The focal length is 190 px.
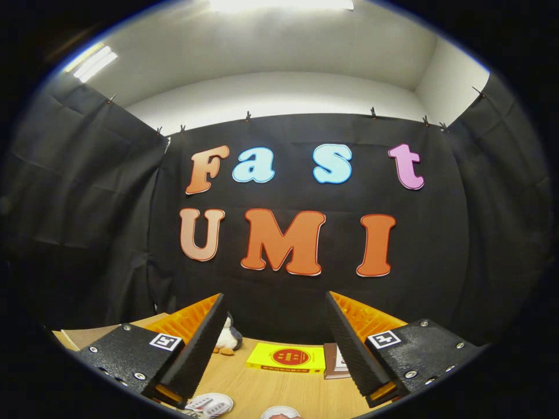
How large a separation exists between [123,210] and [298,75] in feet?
6.961

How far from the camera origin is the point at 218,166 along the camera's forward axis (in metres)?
1.042

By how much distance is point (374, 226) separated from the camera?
77.4 centimetres

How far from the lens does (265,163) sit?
977 millimetres

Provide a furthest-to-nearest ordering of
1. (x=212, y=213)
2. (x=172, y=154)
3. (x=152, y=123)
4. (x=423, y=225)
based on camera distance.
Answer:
(x=152, y=123)
(x=172, y=154)
(x=212, y=213)
(x=423, y=225)

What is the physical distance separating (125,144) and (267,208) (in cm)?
106.5

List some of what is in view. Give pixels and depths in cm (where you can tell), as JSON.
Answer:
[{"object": "wooden table", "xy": [251, 384]}, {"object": "small penguin toy", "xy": [228, 339], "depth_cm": 50.4}]

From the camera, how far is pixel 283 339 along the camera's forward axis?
68.7cm

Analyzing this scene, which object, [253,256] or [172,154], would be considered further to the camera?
[172,154]

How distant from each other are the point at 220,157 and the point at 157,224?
2.028ft

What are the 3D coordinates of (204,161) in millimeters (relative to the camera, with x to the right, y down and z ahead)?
(-458, -341, 1072)

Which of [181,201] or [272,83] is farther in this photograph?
[272,83]

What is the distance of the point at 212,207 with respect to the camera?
0.976m

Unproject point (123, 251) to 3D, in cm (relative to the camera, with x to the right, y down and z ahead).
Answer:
(-91.4, 26.9, 82.0)

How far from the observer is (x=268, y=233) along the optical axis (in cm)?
86.0

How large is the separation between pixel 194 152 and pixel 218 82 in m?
1.454

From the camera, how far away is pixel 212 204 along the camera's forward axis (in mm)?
980

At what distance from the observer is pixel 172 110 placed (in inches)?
67.00
